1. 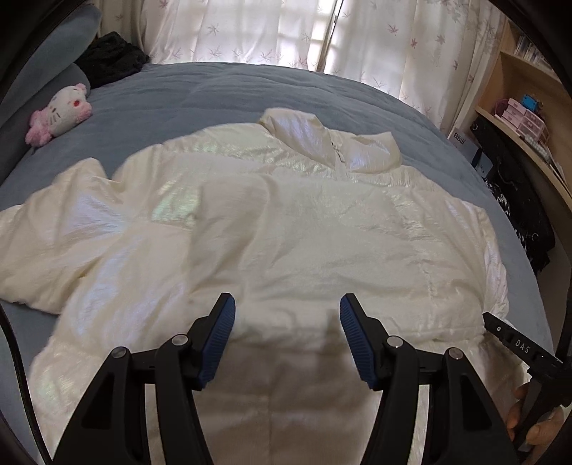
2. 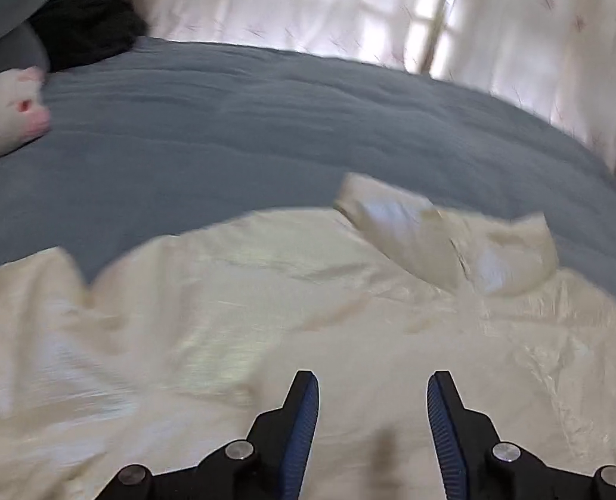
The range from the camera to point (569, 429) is 7.0 in.
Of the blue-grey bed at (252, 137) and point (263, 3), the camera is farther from point (263, 3).
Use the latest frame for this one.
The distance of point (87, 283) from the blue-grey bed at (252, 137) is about 11.7 in.
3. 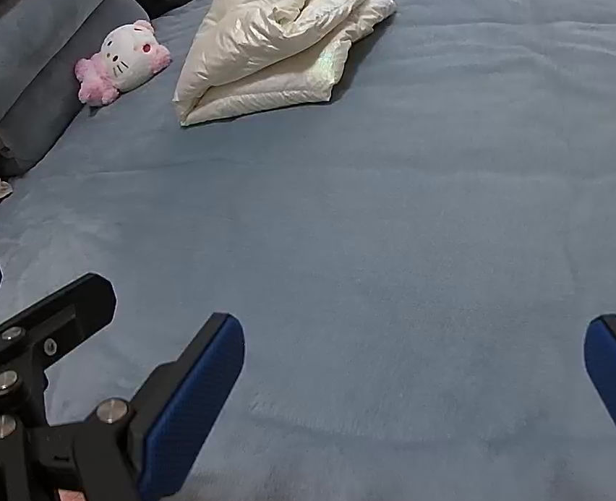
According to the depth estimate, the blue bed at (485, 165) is 14.2 in from the camera.
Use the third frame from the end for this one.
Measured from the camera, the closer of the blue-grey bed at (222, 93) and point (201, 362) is point (201, 362).
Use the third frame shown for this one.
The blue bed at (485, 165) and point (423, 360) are 7.3 in apart.
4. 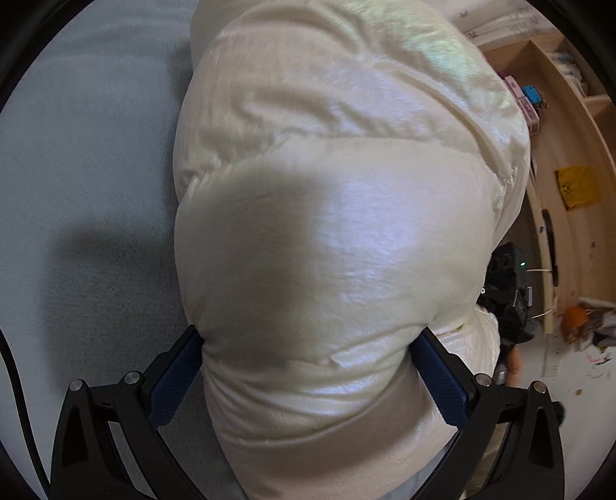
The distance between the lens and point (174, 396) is 2.8 in.
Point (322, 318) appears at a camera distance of 3.0 in.
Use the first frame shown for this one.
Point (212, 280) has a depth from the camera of 5.5 in.
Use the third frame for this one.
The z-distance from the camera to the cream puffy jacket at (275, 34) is 18.0 in.
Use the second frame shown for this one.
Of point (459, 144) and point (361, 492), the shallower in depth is point (361, 492).
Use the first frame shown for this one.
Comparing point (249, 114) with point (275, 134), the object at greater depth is point (249, 114).
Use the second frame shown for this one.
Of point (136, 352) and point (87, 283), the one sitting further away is point (87, 283).
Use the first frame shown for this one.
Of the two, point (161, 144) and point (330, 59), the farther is point (330, 59).
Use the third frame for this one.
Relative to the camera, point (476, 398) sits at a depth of 9.9 in.
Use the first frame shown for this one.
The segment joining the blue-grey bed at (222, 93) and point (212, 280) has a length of 19.7 in.
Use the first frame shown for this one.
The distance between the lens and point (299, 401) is 4.1 in.
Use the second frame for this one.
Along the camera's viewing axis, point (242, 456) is 2.6 in out.
